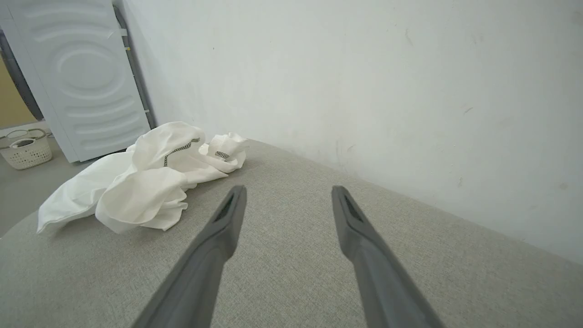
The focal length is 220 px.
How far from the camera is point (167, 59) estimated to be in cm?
103.5

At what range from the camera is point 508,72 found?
291mm

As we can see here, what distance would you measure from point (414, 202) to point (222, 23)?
2.330ft

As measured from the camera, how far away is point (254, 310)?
0.607 ft

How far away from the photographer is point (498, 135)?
1.065 feet

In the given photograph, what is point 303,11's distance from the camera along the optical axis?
0.478 meters

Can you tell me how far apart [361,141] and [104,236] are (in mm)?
470

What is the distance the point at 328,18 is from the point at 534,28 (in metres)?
0.318

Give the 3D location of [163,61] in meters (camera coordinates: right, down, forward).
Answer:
(-0.608, -0.494, 1.079)

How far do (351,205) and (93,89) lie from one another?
1.598m

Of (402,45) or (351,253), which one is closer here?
(351,253)

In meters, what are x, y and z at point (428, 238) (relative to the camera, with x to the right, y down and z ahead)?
(0.162, 0.088, 0.258)

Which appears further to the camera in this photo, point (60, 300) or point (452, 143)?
point (452, 143)

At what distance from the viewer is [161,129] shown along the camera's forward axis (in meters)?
0.340

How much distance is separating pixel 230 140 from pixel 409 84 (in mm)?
325

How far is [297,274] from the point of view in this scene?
214 mm

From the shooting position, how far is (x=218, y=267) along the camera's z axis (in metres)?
0.076

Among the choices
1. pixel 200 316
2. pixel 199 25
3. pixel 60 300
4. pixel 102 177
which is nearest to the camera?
pixel 200 316

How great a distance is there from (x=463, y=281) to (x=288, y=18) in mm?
564

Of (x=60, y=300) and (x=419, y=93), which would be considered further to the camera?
(x=419, y=93)

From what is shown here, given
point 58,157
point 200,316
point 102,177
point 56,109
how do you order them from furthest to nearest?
point 58,157, point 56,109, point 102,177, point 200,316

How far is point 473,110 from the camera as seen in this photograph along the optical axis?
335 millimetres

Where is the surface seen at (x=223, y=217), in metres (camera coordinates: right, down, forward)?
(-0.026, 0.021, 0.088)
